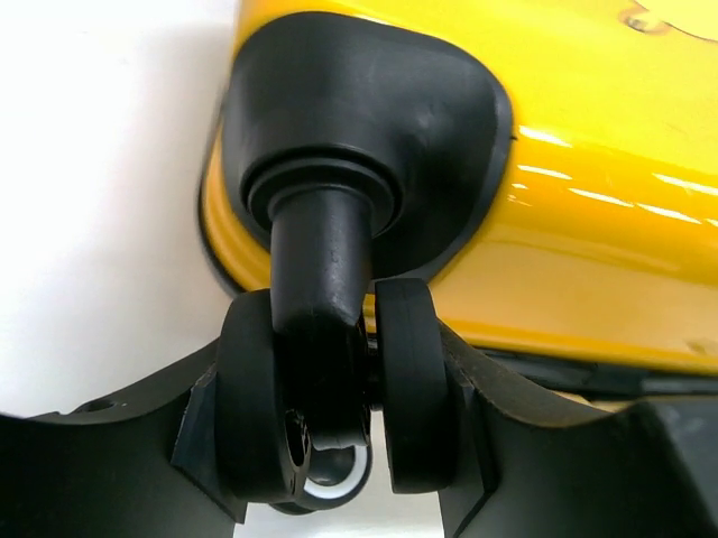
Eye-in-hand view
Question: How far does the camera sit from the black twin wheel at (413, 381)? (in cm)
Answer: Roughly 9.4 centimetres.

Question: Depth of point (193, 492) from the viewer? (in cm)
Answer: Roughly 8.1 centimetres from the viewpoint.

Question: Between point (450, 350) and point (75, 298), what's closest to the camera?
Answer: Point (450, 350) is nearer.

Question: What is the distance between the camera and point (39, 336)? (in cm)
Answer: 25.3 centimetres, roughly.

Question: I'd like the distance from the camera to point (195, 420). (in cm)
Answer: Roughly 8.2 centimetres from the viewpoint.

